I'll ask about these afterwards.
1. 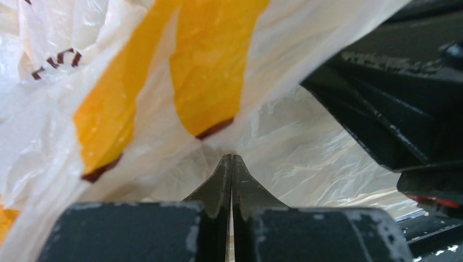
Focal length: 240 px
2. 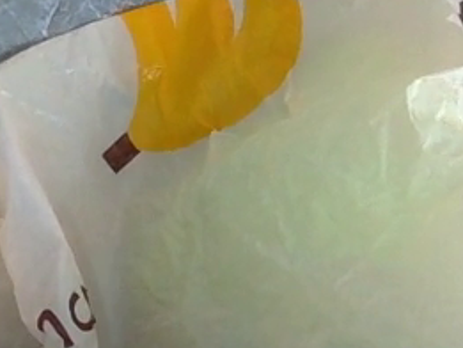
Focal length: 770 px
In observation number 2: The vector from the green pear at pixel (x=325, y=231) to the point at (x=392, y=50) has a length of 34 millimeters.
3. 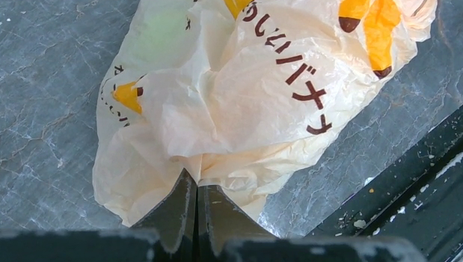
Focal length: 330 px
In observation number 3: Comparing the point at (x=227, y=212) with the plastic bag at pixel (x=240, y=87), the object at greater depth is the plastic bag at pixel (x=240, y=87).
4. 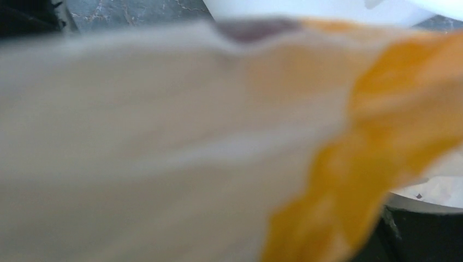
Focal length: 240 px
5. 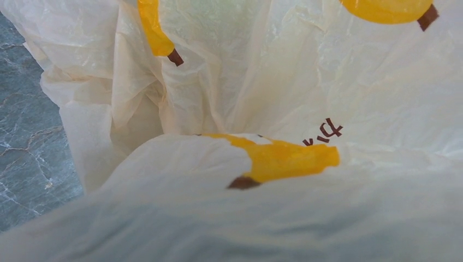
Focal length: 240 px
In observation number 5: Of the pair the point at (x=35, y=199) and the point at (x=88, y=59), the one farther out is the point at (x=35, y=199).
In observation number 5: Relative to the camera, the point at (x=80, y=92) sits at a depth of 108 millimeters.
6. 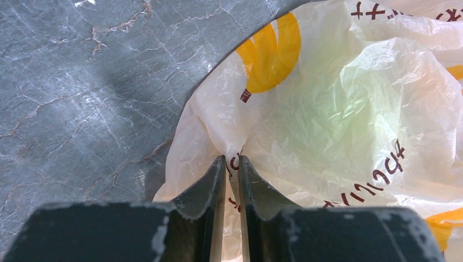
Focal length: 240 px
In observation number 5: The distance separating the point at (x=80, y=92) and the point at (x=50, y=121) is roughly 60 millimeters.
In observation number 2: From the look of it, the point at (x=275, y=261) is 136 millimeters from the camera.
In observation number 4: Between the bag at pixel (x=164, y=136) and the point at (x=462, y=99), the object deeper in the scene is the point at (x=462, y=99).
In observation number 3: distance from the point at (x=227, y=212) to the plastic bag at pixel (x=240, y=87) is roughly 46 millimeters
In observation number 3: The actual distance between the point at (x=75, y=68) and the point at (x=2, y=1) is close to 87 millimeters.
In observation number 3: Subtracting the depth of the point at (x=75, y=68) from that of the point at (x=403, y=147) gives 61 millimeters.
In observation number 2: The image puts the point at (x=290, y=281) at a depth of 135 millimeters.
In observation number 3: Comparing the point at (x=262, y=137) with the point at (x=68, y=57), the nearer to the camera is the point at (x=262, y=137).
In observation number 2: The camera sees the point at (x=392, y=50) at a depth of 145 millimeters.
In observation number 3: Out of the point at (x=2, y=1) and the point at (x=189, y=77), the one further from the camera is the point at (x=2, y=1).
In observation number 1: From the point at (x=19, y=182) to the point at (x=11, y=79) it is 60 millimeters.
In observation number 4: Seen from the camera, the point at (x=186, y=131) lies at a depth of 192 millimeters.
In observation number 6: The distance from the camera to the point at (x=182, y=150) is 150 millimeters.
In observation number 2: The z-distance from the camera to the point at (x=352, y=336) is 130 millimeters.
